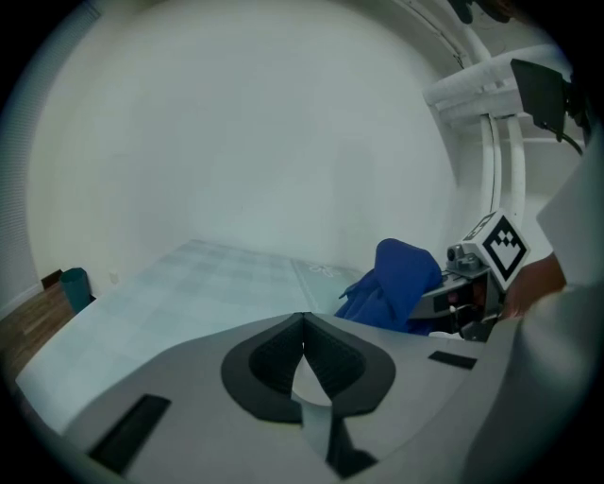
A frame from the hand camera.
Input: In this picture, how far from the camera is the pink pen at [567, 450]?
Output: Not in this picture.
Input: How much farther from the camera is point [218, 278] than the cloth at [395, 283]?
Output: Roughly 0.182 metres.
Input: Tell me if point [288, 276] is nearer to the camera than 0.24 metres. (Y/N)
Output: N.
